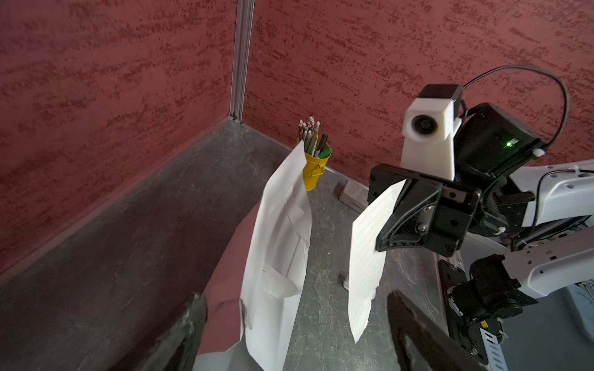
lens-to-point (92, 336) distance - 29 centimetres
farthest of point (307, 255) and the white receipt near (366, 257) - point (307, 255)
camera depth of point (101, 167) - 38 centimetres
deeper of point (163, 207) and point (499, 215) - point (163, 207)
